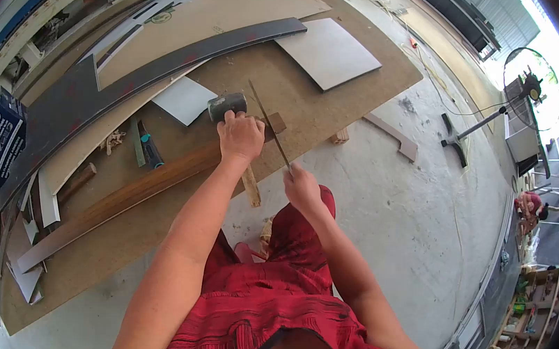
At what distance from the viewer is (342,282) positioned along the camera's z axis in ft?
1.145

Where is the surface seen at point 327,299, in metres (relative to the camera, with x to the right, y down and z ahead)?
(0.067, 0.166, 0.245)

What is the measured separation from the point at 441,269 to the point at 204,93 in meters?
1.788

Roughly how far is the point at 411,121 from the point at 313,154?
3.076 ft

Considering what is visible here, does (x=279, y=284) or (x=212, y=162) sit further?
(x=212, y=162)

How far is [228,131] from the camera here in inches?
15.71

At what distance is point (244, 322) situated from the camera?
7.19 inches

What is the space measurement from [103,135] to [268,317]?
1.718 feet

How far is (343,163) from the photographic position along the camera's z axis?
116.1 centimetres

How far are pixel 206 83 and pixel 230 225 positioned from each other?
687 millimetres

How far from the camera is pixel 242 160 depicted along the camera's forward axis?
0.377 m

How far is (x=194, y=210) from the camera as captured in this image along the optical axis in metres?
0.285

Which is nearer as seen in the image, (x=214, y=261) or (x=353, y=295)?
(x=353, y=295)

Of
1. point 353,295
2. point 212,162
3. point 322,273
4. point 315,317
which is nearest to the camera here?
point 315,317

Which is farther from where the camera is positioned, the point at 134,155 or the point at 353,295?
the point at 134,155

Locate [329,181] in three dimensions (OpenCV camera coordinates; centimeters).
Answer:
(26.3, 3.7, 111.9)

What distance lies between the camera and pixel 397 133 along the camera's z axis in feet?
4.325

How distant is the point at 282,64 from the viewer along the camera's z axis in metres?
0.551

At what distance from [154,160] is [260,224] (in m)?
0.664

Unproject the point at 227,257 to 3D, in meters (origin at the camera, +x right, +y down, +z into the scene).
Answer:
(-0.135, 0.219, 0.524)

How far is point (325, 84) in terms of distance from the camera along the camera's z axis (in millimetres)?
545

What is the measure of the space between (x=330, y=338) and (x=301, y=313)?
0.152ft

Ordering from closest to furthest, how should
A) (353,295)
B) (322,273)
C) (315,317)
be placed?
(315,317), (353,295), (322,273)
